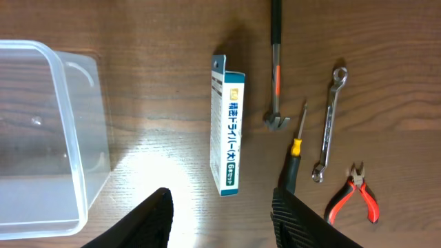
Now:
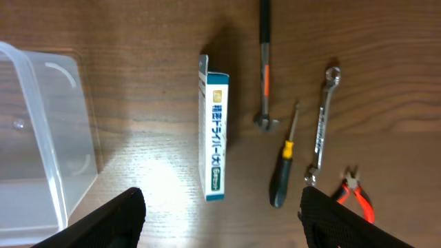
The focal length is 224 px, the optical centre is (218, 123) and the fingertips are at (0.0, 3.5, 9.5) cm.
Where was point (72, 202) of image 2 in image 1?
[89, 198]
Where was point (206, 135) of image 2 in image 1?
[222, 131]
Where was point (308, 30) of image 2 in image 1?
[316, 32]
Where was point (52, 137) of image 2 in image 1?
[77, 134]
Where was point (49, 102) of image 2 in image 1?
[73, 101]
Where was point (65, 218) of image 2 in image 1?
[86, 213]
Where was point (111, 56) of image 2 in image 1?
[128, 57]
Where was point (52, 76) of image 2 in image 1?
[73, 76]
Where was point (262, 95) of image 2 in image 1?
[273, 94]
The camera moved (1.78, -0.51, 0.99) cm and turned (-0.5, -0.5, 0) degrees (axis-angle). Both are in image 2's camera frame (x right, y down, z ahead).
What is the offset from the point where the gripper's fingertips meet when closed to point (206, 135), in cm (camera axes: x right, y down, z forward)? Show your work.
Same point in image 1: (222, 131)
Lens distortion: small
Corrected for the turn = (222, 131) rotated by (0.5, 0.5, 0) degrees = (224, 129)
Parallax in x = 224 − 206 = 18 px
Pixels from centre = 224 − 218 = 6 px
Depth = (focal length × move right − pixels from centre × move ahead) ÷ parallax = (224 × 1.78 − 6 × 0.99) ÷ 18 = (398.72 − 5.94) ÷ 18 = 392.78 ÷ 18 = 21.8 cm
Right of the camera = (x − centre x) × depth ÷ focal length = (206 − 218) × 21.8 ÷ 224 = -1.2 cm
Down from the camera = (y − centre y) × depth ÷ focal length = (135 − 123) × 21.8 ÷ 224 = 1.2 cm
Offset = (right, down, depth) − fingertips = (-1.2, 1.2, 21.8) − (0.0, 3.5, 9.5) = (-1.2, -2.3, 12.3) cm
Would closing now pinch that exact spot? no
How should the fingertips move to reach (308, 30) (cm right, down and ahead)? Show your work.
Same point in image 1: (316, 32)
Lens distortion: small
Corrected for the turn = (316, 32) rotated by (0.5, 0.5, 0) degrees = (319, 29)
Parallax in x = 319 − 308 = 11 px
Pixels from centre = 319 − 218 = 101 px
Depth = (focal length × move right − pixels from centre × move ahead) ÷ parallax = (224 × 1.78 − 101 × 0.99) ÷ 11 = (398.72 − 99.99) ÷ 11 = 298.73 ÷ 11 = 27.2 cm
Right of the camera = (x − centre x) × depth ÷ focal length = (308 − 218) × 27.2 ÷ 224 = 10.9 cm
Down from the camera = (y − centre y) × depth ÷ focal length = (30 − 123) × 27.2 ÷ 224 = -11.3 cm
Offset = (right, down, depth) − fingertips = (10.9, -11.3, 27.2) − (0.0, 3.5, 9.5) = (10.9, -14.8, 17.7) cm
Would closing now pinch that exact spot? no
